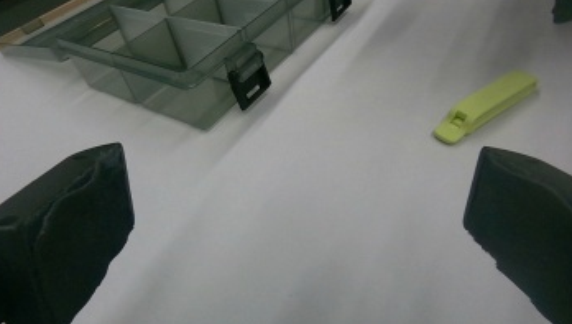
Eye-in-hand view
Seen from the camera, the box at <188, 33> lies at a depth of 232 millimetres.
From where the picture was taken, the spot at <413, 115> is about 199 millimetres away.
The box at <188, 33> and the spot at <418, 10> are 176 millimetres apart.
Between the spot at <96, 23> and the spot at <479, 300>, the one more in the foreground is the spot at <479, 300>.
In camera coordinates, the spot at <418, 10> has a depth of 282 millimetres.
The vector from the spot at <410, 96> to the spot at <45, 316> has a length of 200 millimetres.
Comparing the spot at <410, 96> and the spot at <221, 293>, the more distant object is the spot at <410, 96>.
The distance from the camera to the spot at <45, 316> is 60 millimetres.
